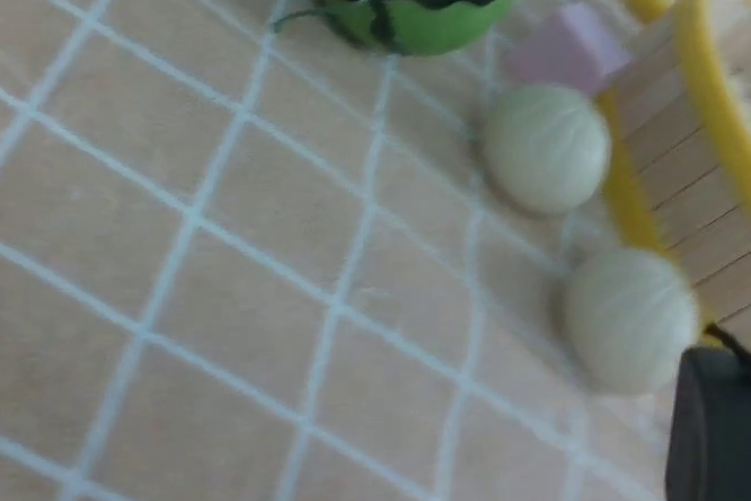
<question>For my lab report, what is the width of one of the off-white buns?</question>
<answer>46 mm</answer>
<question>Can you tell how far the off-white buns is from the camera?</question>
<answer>359 mm</answer>
